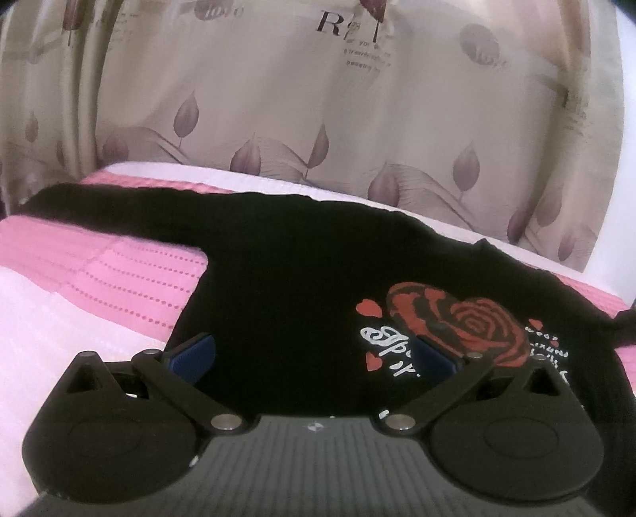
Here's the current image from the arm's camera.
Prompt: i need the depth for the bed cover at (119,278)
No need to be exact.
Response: 21 cm.

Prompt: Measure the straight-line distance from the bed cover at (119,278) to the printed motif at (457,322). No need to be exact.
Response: 30 cm.

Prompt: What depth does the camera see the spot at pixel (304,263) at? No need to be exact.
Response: 27 cm.

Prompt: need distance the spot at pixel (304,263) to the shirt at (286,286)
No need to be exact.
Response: 4 cm.

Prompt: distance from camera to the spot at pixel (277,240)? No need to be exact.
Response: 30 cm.

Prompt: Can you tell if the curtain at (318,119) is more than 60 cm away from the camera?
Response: No.

